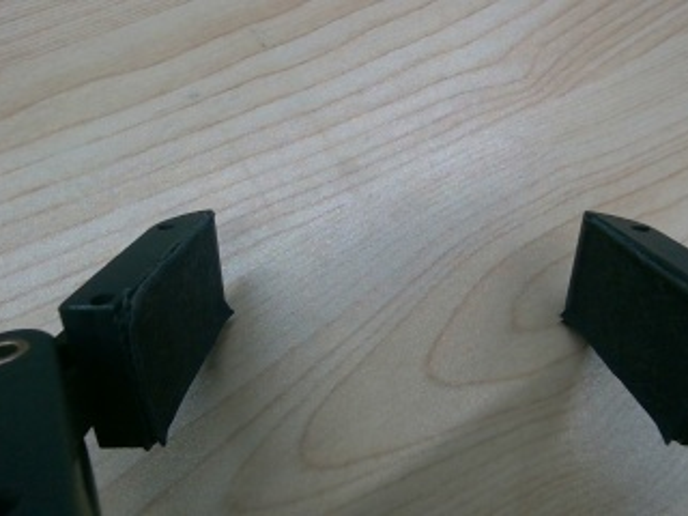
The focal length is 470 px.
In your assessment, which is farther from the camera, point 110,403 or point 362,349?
point 362,349

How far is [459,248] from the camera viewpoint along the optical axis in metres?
0.106

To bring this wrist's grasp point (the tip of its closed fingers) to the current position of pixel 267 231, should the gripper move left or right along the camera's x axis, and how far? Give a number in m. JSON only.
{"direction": "left", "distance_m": 0.034}

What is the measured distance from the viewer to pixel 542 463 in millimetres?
88

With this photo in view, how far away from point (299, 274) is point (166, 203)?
37 millimetres

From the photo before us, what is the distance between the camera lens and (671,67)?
12.7 cm

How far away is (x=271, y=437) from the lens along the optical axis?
0.092 metres

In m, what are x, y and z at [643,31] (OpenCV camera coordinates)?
(0.089, -0.067, 0.132)

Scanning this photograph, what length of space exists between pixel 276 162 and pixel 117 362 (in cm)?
6.7

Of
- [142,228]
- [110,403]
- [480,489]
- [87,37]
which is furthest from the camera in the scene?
[87,37]

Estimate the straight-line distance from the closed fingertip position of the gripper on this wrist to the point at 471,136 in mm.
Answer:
42

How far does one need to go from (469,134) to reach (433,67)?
24mm

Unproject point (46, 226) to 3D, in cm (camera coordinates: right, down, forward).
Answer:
(-6.9, -0.7, 11.1)

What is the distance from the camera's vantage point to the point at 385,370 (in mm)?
96

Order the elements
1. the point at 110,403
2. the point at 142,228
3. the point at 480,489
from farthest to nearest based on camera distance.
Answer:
1. the point at 142,228
2. the point at 480,489
3. the point at 110,403

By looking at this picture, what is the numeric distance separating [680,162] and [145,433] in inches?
5.23

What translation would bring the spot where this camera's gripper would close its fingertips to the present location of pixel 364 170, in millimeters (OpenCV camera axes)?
(-11, -28, 3)

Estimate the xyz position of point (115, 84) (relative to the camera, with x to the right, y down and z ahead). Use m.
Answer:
(-0.062, -0.047, 0.128)

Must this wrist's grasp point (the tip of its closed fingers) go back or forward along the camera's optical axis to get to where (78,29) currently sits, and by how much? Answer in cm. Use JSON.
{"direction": "forward", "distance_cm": 2.5}

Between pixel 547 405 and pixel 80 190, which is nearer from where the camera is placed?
pixel 547 405

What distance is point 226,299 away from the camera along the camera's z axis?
104mm

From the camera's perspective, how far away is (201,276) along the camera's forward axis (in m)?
0.082

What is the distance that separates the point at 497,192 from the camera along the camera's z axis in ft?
0.366

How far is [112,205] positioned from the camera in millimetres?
113

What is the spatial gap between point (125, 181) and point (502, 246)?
0.300 ft

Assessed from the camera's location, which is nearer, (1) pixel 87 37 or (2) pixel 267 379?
(2) pixel 267 379

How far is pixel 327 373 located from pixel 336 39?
94 mm
